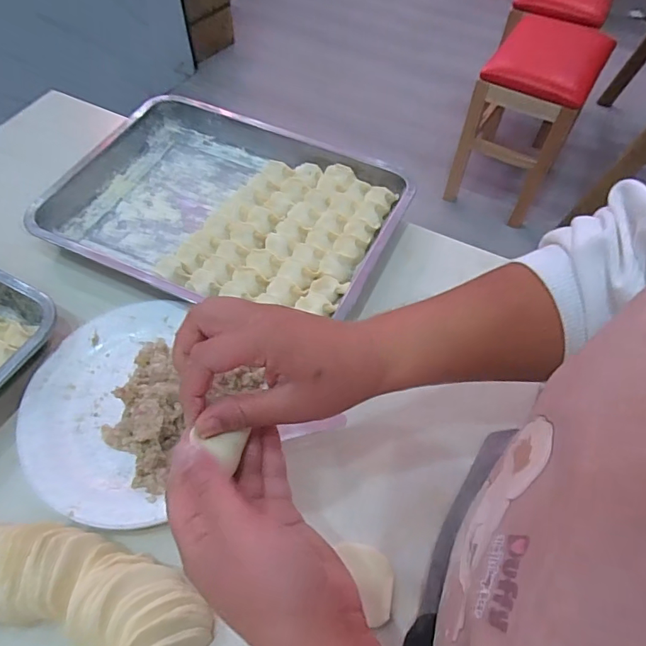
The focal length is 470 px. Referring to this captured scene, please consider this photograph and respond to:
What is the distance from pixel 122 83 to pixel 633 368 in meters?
2.024

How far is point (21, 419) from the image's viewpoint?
43.0cm

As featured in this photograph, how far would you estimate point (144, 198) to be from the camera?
614 millimetres

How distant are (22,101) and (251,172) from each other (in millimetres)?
1307

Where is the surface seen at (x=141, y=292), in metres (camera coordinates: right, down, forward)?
(-0.204, -0.034, 0.529)

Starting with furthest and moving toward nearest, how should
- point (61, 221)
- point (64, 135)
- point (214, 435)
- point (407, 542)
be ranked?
point (64, 135)
point (61, 221)
point (407, 542)
point (214, 435)

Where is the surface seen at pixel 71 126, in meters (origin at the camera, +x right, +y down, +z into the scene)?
(-0.372, -0.289, 0.700)

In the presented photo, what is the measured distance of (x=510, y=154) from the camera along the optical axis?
147.4 centimetres

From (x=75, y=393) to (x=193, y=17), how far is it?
6.726 ft

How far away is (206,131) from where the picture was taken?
67.3 centimetres

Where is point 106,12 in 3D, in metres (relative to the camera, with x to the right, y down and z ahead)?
(-0.738, -1.054, 1.632)

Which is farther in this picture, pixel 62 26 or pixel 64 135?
pixel 62 26

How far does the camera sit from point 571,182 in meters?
1.789

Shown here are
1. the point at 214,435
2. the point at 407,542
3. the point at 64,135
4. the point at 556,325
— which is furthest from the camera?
the point at 64,135

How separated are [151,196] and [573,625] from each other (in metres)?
0.620

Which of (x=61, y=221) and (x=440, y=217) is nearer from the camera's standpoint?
(x=61, y=221)

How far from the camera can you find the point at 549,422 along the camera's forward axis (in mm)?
211

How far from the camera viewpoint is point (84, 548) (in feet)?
1.174

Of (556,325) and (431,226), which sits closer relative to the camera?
(556,325)

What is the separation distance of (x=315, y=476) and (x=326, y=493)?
1.7 centimetres

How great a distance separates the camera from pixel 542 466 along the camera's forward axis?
197mm

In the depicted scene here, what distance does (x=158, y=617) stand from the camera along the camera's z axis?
0.322m

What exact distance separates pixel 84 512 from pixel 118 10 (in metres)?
1.859
